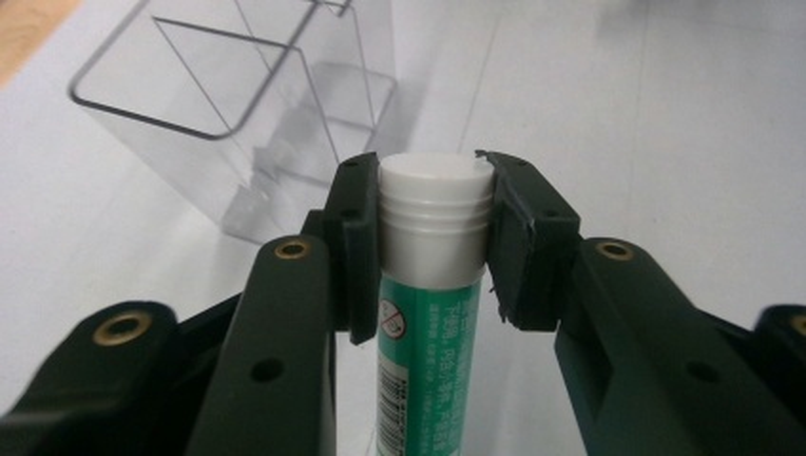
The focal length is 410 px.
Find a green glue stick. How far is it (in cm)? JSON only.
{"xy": [434, 185], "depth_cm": 8.4}
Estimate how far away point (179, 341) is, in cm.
6.3
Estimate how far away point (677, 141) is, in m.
0.225
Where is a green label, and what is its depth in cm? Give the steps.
Pixel: (426, 320)
Opposite edges: (379, 366), (468, 372)
Size in pixels = √((468 − 379)² + (372 − 366)²) = 89 px
Physical size ≈ 2.2 cm
Distance from the camera = focal length × physical size / size in pixels = 410 × 2.2 / 89 = 10.1 cm
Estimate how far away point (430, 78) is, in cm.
25.6
